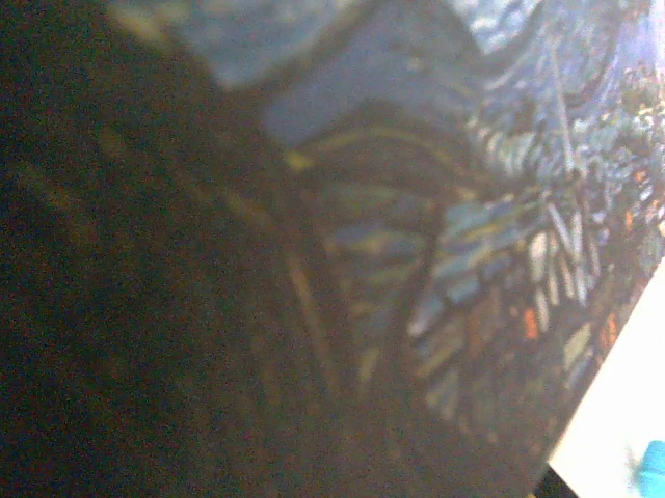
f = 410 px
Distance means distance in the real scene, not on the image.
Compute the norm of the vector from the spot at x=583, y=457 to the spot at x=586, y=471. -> 1.6 cm
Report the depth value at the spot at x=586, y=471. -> 30.5 cm
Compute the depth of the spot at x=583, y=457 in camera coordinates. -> 30.0 cm
